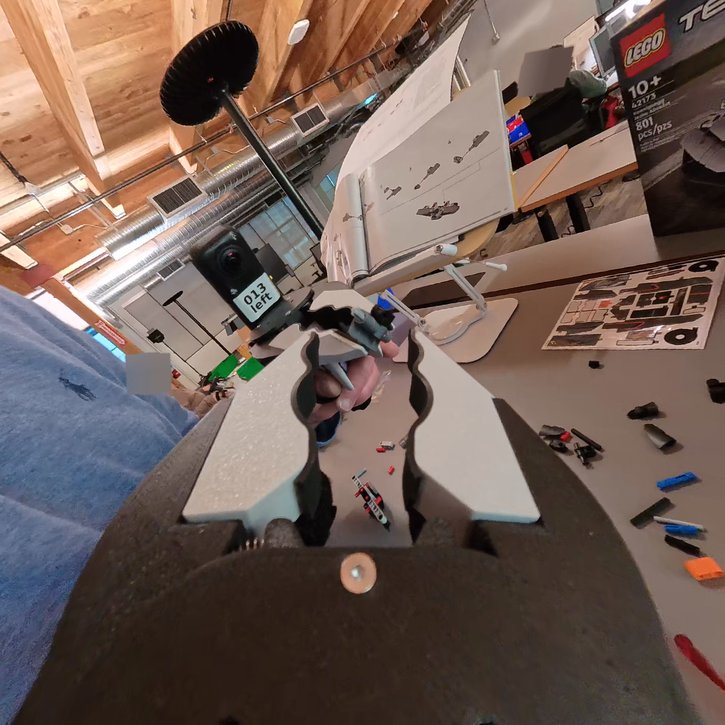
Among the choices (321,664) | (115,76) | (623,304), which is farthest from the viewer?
(115,76)

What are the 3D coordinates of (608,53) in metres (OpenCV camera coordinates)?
(1.961, -2.461, 2.424)

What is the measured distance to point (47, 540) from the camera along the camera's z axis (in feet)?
0.574

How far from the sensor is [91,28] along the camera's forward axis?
94.21 inches

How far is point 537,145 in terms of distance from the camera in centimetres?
309.1

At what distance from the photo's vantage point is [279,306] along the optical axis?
11.65 inches

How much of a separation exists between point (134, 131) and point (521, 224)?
4664 mm

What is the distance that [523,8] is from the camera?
466.8 cm

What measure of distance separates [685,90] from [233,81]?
1.368 m

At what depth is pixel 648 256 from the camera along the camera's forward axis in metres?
0.430

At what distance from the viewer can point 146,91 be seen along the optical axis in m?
3.287

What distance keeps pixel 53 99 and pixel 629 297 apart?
4.162 m

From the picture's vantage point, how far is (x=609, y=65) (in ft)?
8.079

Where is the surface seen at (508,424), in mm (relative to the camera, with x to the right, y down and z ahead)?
(40, 17, 84)

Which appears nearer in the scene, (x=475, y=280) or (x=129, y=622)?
(x=129, y=622)

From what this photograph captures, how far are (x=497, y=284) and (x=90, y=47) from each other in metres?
3.973

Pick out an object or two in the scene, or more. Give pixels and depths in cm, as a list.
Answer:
- stand (477, 330): 53.8 cm
- sticker sheet (636, 310): 37.4 cm
- small assembly (368, 494): 36.4 cm
